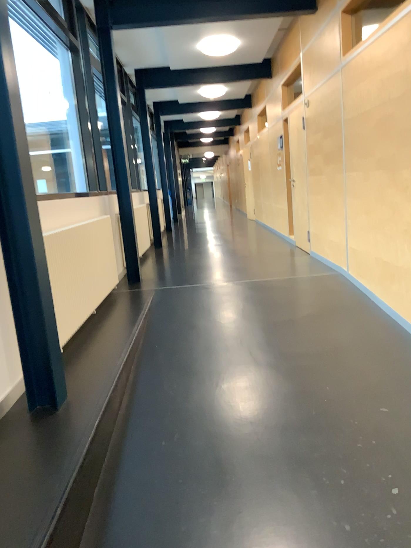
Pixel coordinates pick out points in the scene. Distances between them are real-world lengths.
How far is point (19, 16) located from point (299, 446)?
12.0 feet

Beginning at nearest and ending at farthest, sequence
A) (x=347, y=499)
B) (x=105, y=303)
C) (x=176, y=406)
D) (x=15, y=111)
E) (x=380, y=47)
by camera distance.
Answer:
(x=347, y=499)
(x=15, y=111)
(x=176, y=406)
(x=380, y=47)
(x=105, y=303)

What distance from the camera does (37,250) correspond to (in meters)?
2.32

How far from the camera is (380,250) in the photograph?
12.6 feet

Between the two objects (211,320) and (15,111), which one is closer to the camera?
(15,111)

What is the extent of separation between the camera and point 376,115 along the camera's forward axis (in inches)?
144

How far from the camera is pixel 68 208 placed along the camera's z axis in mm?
3912

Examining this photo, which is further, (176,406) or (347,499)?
(176,406)

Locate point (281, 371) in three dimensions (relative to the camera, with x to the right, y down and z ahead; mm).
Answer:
(498, 635, 3056)

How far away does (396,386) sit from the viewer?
8.99ft

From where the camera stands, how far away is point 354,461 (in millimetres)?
2155

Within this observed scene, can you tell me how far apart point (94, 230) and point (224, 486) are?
2.62 metres

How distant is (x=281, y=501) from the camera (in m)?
1.96

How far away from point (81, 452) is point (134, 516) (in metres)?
0.34

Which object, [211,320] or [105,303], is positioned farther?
[105,303]

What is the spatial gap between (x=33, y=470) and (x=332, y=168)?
418cm

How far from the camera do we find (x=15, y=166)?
2.27 meters

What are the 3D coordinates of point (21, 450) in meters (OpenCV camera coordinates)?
(-0.79, 0.76, 2.02)

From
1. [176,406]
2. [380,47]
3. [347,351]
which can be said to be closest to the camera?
[176,406]

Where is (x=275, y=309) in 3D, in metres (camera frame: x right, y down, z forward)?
(0.61, 0.31, 4.12)

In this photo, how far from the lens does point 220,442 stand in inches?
94.0

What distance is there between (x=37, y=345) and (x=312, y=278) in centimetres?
317

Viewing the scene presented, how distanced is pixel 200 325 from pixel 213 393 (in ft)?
3.58
